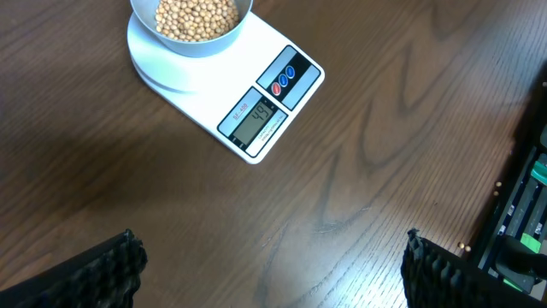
Q1. In the wrist camera image, what side-to-side and up-down translation aligns the tool tip with the bowl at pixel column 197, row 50? I need it in cm. Format: JSON Positive means left and up.
A1. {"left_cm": 8.0, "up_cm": 4.3}

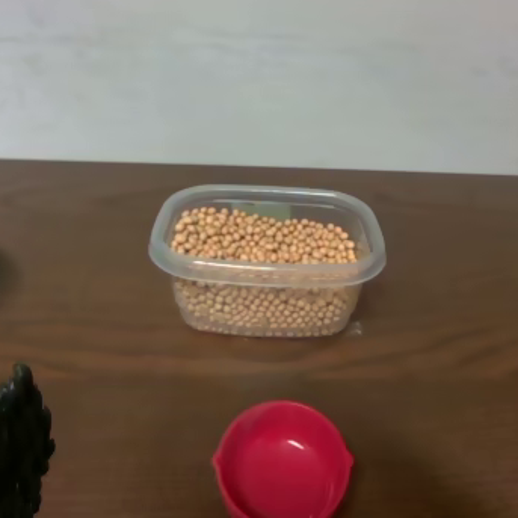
Q2. In the wrist camera image, what side-to-side and up-down translation aligns the tool tip with the red scoop? I need it in cm. Format: JSON Use signs: + is left and up.
A2. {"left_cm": -0.1, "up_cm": -13.5}

